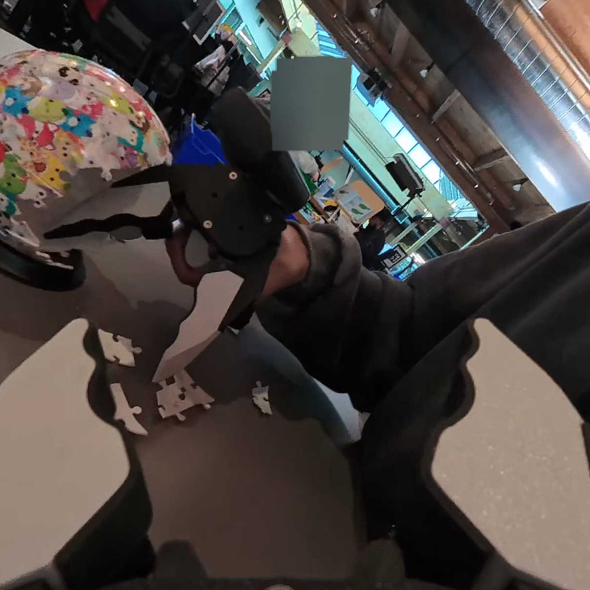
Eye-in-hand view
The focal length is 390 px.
Which is further into the scene, point column 533, row 341 or point column 463, row 371?
Point column 533, row 341
Q: distance between point column 533, row 341 and point column 139, row 469? Use inches.
13.2 in
Quick one: depth of point column 521, row 466? Use inches.
2.7 in
